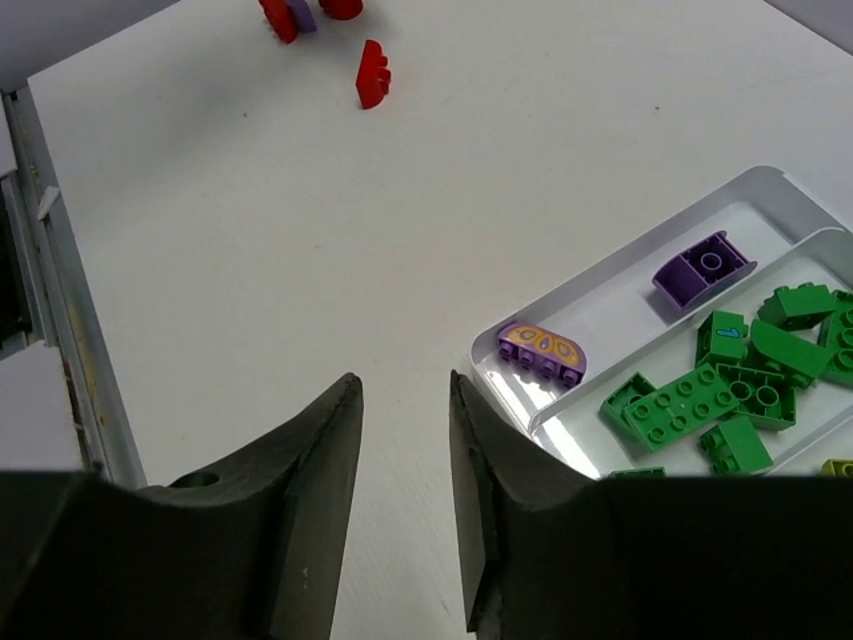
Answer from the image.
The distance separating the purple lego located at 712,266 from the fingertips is 0.300 m.
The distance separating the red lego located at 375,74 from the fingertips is 0.443 m.
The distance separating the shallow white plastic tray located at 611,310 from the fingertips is 0.286 m.
